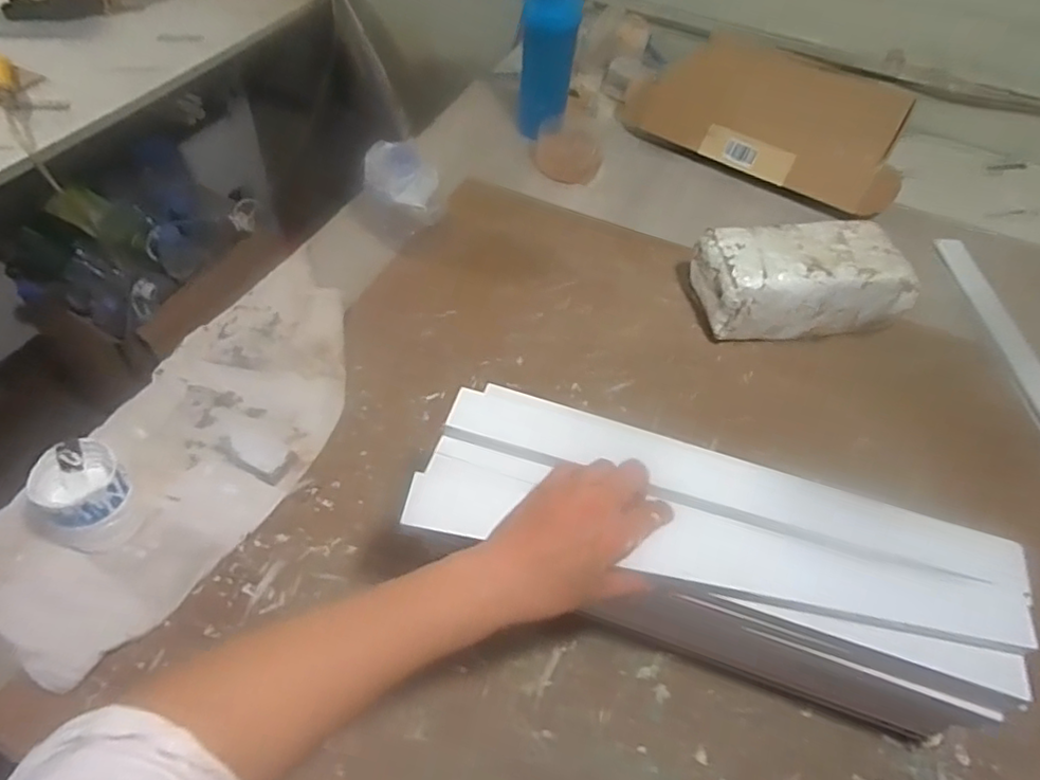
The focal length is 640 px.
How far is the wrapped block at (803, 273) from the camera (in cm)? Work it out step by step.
Endpoints: (690, 288), (915, 273)
Real size ≈ 28.0 cm
Apparent size = √((915 − 690)² + (288 − 273)²) = 225 px
Distance from the camera = focal length × real size ÷ apparent size = 640 × 28.0 ÷ 225 = 79.6 cm
